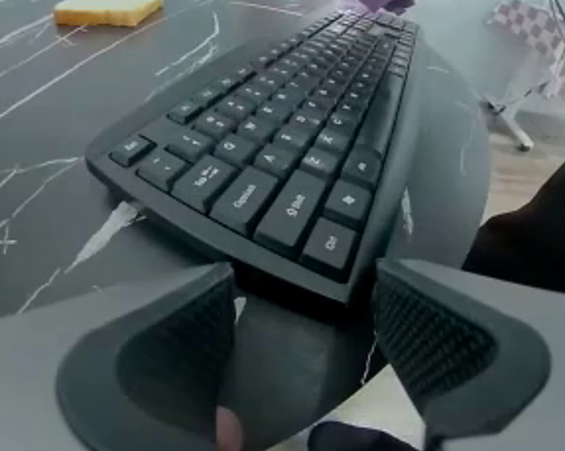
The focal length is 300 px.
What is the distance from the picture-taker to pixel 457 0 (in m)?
1.172

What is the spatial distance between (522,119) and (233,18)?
88.57 inches

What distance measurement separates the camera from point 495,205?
3.739 feet

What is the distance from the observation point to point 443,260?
0.134m

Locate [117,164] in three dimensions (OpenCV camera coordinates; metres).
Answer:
(-0.076, -0.024, 0.126)

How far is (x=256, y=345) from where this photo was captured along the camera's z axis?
11.1 centimetres

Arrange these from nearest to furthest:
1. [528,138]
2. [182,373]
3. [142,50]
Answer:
[182,373], [142,50], [528,138]

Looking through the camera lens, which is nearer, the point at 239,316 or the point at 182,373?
the point at 182,373

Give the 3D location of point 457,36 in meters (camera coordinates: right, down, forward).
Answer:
(1.069, -1.069, 1.341)

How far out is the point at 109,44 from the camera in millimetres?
244

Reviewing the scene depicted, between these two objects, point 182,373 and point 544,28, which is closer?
point 182,373

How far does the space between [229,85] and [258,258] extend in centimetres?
11.6

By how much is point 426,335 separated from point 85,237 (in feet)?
0.446

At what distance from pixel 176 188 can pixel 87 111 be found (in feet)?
0.403

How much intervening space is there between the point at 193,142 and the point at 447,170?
0.507ft

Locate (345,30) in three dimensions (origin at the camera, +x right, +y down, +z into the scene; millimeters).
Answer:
(71, -216, 277)

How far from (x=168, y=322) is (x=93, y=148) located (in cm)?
10.3

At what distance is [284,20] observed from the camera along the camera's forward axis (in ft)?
1.101

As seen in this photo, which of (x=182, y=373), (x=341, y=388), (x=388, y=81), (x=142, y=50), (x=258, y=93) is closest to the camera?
(x=182, y=373)

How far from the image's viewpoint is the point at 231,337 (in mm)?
107

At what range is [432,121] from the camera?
208 mm

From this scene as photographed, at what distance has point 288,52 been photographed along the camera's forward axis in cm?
21.7

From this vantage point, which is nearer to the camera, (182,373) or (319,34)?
(182,373)
